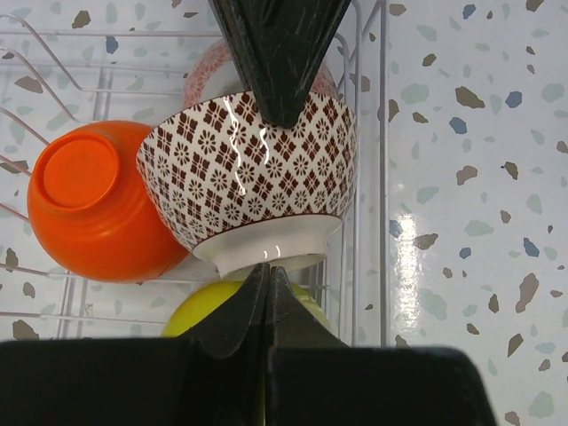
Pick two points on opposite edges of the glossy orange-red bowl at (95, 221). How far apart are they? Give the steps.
Real size ~ 9.5 cm
Edge pixels: (77, 128), (122, 282)
Apparent size = sqrt((122 - 77)**2 + (282 - 128)**2) = 160 px
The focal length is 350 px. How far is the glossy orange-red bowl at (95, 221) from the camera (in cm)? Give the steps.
Depth = focal length * real size / apparent size = 350 * 9.5 / 160 = 20.8 cm
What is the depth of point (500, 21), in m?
0.29
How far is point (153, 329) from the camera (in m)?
0.26
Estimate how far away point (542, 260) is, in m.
0.26
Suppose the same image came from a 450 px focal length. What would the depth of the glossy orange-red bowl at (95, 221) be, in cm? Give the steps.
Depth = focal length * real size / apparent size = 450 * 9.5 / 160 = 26.7 cm
